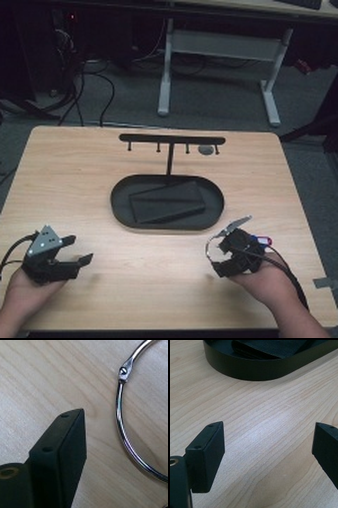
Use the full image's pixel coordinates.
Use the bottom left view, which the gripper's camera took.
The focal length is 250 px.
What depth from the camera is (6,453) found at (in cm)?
13.7

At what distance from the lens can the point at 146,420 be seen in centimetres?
12.8

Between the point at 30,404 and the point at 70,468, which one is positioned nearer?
the point at 70,468

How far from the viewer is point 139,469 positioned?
5.01 inches

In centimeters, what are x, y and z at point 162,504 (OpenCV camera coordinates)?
(4.1, 4.2, 12.5)

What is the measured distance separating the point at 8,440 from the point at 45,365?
44 millimetres

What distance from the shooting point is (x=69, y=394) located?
0.440ft

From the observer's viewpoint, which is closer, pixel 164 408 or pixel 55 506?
pixel 55 506

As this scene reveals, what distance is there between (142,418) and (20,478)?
7.8 centimetres

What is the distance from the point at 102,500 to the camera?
0.424 ft

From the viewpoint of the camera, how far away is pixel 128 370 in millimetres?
127

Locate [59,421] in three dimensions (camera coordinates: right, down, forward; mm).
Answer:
(-8, -1, 91)

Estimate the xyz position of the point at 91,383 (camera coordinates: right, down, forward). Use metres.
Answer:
(0.005, -0.022, 0.133)

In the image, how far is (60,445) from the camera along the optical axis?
74 mm

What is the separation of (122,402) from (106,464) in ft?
0.111

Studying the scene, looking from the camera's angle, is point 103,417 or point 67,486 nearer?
point 67,486

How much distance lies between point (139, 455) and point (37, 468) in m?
0.069

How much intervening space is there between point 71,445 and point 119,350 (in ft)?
0.233

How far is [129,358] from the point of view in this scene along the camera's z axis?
0.130m

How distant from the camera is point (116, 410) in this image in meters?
0.128
